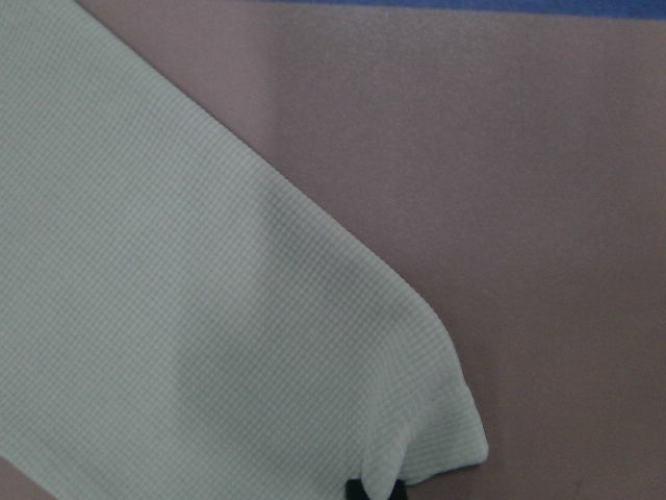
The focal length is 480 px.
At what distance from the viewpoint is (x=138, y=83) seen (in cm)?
16.3

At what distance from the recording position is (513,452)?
0.504 feet

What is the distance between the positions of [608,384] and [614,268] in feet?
0.121

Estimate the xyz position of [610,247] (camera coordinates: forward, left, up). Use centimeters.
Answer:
(15.2, -8.7, 0.0)

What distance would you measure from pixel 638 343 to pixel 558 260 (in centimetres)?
3.6

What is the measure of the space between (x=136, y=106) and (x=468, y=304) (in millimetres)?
129

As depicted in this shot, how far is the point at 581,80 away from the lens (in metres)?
0.153

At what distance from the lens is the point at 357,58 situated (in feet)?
0.519

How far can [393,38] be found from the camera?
0.517 ft

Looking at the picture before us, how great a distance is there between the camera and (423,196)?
0.157 meters

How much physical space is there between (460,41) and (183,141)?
97mm

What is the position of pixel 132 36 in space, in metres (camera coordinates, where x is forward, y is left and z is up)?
(0.165, 0.069, 0.072)

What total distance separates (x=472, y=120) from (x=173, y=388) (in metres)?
0.131

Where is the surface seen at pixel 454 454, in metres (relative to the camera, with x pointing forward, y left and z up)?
(0.151, -0.038, -0.065)

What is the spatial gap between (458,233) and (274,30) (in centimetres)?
9.1

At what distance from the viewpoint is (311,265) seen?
0.155m

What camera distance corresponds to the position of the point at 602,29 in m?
0.153

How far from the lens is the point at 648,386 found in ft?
0.495
